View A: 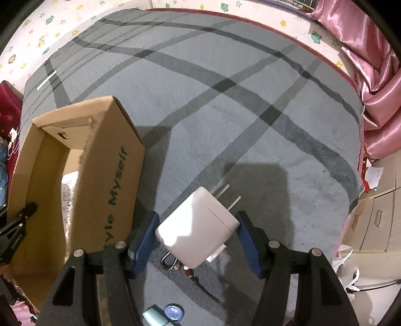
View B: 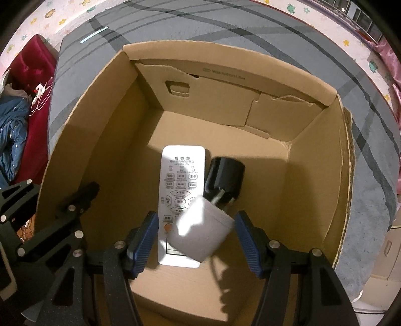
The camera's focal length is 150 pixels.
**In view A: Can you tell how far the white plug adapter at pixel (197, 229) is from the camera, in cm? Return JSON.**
{"result_cm": 9.8}

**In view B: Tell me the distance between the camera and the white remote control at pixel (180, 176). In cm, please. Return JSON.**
{"result_cm": 16.0}

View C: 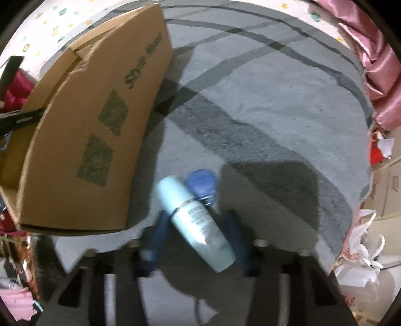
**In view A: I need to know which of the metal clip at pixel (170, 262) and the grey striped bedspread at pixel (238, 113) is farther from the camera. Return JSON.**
{"result": "grey striped bedspread"}

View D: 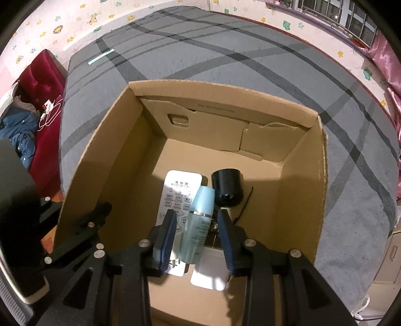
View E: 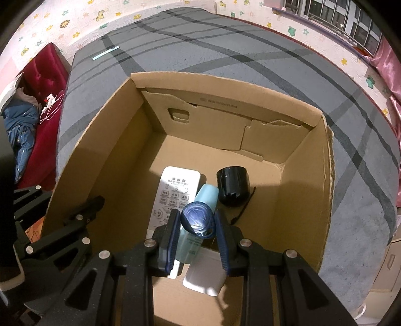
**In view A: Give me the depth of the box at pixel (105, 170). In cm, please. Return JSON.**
{"result_cm": 13.0}

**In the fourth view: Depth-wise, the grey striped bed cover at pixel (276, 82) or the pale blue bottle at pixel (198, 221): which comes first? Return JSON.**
{"result": "pale blue bottle"}

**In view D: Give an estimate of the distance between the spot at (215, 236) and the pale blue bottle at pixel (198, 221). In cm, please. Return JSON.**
{"result_cm": 3.8}

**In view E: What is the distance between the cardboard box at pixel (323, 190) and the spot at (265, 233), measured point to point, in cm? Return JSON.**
{"result_cm": 10.6}

